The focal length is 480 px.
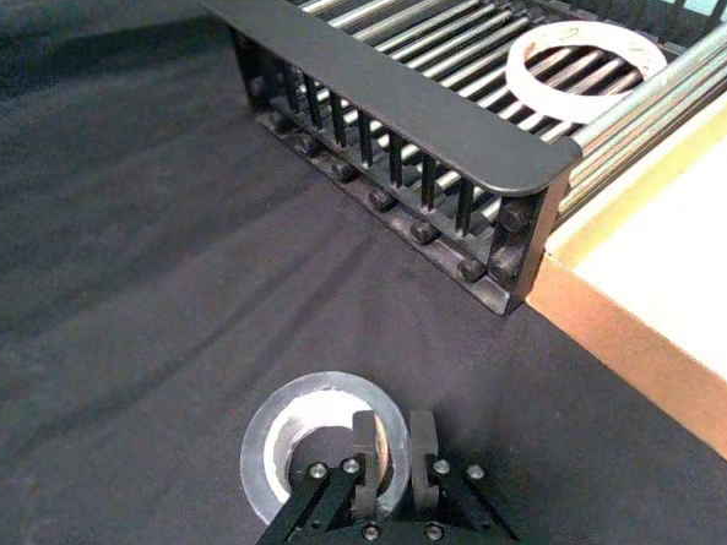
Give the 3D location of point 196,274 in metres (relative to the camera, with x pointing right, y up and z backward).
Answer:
(-0.086, -0.001, -0.252)

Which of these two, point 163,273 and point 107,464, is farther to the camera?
point 163,273

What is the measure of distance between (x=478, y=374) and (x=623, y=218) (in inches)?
4.37

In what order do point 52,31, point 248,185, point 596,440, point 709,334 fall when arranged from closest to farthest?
point 596,440
point 709,334
point 248,185
point 52,31

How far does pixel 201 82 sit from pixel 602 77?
0.283 metres

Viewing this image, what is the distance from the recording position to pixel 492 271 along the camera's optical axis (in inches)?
8.26

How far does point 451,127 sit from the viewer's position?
0.168m

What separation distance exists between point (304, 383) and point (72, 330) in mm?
131

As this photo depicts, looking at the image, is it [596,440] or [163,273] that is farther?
[163,273]

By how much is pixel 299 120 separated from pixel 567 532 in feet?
0.820

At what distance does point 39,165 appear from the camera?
12.70 inches

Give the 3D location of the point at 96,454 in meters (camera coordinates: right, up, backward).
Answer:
(-0.110, -0.075, -0.198)

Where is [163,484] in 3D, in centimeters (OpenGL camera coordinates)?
(-7.8, -8.3, -18.8)

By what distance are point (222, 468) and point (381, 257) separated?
0.122 meters

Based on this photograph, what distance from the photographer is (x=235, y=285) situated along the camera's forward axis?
0.246 m

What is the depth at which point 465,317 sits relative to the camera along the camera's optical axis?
22.1cm

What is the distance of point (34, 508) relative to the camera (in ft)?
0.616

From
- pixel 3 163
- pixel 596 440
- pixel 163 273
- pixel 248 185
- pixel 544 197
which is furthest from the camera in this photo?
pixel 3 163

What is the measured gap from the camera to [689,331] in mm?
206

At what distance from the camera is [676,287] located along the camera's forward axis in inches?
8.64

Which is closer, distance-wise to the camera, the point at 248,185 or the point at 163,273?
the point at 163,273

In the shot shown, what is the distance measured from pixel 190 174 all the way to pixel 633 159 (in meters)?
0.246

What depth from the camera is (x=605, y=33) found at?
1.021 ft
